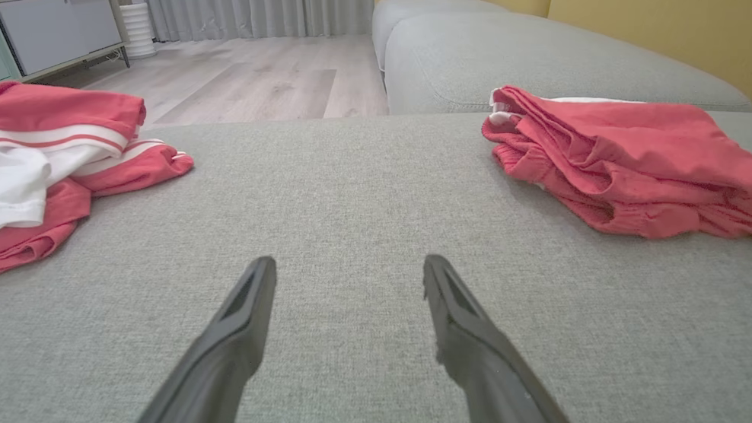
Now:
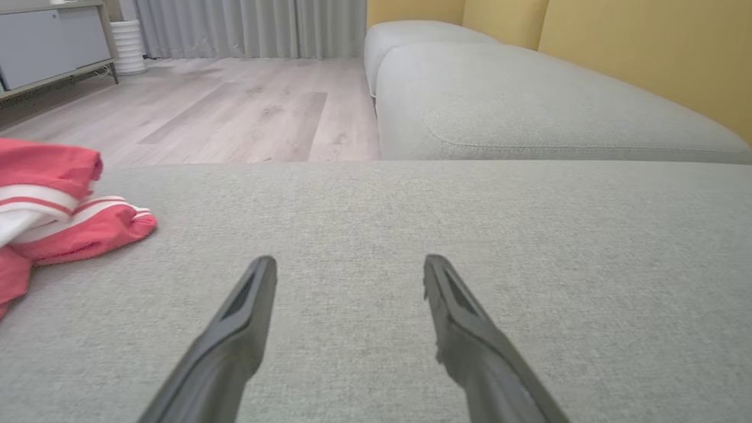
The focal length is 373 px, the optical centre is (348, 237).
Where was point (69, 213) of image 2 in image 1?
[121, 150]
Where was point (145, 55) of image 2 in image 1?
[154, 38]
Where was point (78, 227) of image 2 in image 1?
[129, 162]
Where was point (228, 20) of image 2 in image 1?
[235, 0]
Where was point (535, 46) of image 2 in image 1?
[544, 13]
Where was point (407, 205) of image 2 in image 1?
[413, 143]
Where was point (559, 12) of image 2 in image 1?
out of view
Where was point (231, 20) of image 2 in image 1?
[237, 0]
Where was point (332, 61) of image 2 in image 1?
[340, 38]
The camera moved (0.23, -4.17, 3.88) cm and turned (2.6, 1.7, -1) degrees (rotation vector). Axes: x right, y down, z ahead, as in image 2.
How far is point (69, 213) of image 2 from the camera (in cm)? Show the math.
Match in image 1: (121, 150)
Lens distortion: small
With the camera's turn undone = (121, 150) rotated by (-2.6, -1.7, 1) degrees = (109, 162)
Disparity in y = 162 - 213 = -51 px
Pixels from centre = 162 - 237 = -75 px
Depth = (focal length * move down - pixels from centre * move ahead) / disparity = (373 * (-4.17) - (-75) * 3.88) / (-51) = (-1555.41 - (-291)) / (-51) = -1264.41 / (-51) = 24.8 cm
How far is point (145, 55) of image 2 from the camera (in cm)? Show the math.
Match in image 1: (154, 38)
Lens distortion: small
With the camera's turn undone = (154, 38) rotated by (-2.6, -1.7, 1) degrees = (148, 53)
Disparity in x = 148 - 145 = 3 px, too small to triangulate
Depth ≈ 344.4 cm
